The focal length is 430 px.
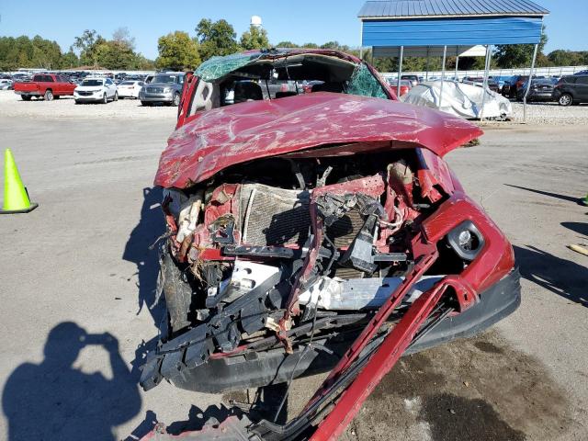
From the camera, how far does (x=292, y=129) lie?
268 centimetres

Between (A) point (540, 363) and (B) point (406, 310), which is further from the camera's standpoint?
(A) point (540, 363)

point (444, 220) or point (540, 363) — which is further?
point (540, 363)

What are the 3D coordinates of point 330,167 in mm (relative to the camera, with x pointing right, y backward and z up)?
(248, -2951, 361)

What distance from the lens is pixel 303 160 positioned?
318cm

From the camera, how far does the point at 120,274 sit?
4.23 metres

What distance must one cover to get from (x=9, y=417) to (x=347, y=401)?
80.6 inches

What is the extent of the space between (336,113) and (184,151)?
3.43 feet

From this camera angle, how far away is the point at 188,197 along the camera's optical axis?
288 cm

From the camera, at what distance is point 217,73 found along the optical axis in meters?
4.39

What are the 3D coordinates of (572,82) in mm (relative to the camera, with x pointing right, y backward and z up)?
(13763, -21297, 6825)

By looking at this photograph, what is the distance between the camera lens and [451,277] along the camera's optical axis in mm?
2045

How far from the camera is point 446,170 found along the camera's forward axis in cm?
312

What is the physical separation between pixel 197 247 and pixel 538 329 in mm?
2558

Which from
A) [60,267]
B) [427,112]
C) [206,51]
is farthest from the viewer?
[206,51]

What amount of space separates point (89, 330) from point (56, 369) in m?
0.45

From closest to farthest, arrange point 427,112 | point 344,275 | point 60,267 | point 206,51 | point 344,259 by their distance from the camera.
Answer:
1. point 344,259
2. point 344,275
3. point 427,112
4. point 60,267
5. point 206,51

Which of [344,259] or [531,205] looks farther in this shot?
[531,205]

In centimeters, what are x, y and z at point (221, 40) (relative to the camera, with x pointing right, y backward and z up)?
(-925, -5531, 2303)

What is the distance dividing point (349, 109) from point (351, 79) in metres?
2.03

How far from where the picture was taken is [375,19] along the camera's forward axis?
15.5m

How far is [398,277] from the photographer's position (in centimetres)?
231

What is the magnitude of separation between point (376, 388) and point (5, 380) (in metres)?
2.35
